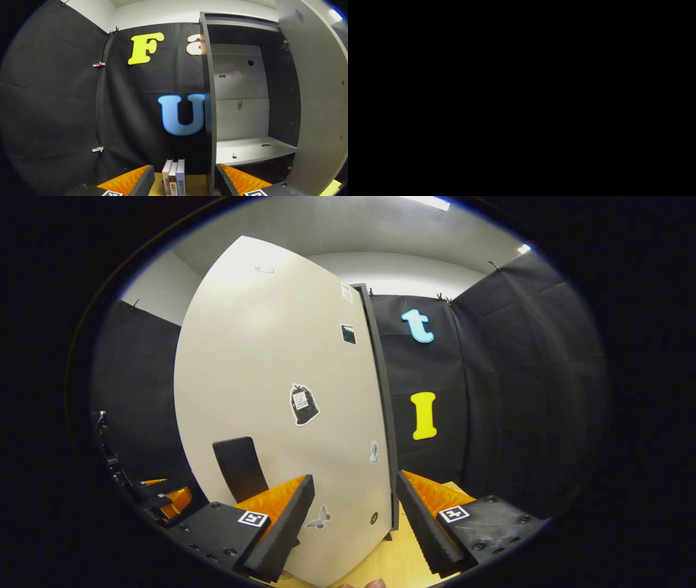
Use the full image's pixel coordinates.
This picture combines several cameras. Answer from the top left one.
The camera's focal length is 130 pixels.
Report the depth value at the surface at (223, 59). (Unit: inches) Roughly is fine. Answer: 25 inches
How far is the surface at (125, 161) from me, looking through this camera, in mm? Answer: 803 millimetres
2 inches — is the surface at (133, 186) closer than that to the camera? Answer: No
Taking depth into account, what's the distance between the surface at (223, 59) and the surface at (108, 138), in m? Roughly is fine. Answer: 0.98 metres
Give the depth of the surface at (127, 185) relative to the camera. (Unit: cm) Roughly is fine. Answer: 9 centimetres
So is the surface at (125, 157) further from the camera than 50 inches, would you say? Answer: No
